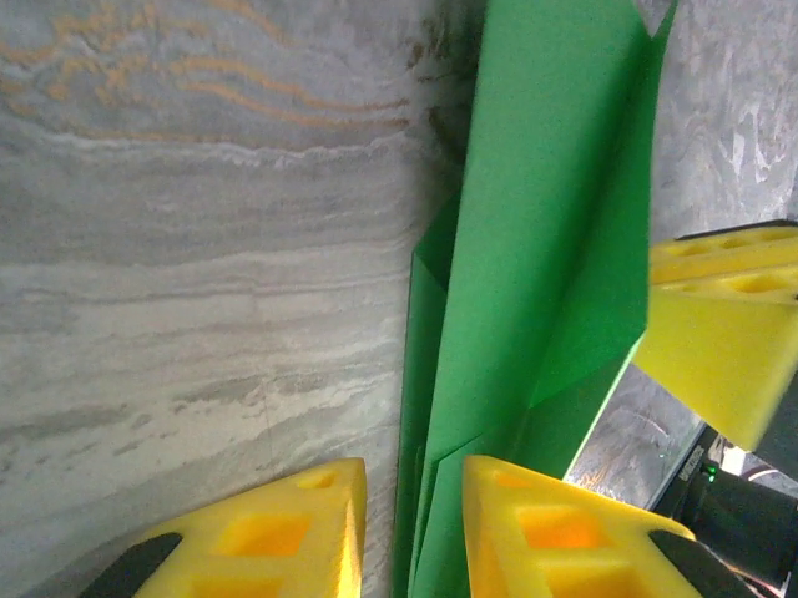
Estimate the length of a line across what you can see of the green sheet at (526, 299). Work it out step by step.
Actual span ≈ 4.6 cm
Edge pixels: (410, 291), (645, 308)
Span in the image = √((645 − 410)² + (308 − 291)²) = 236 px
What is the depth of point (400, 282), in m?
0.102
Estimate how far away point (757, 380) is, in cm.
10.2
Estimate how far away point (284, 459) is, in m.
0.090
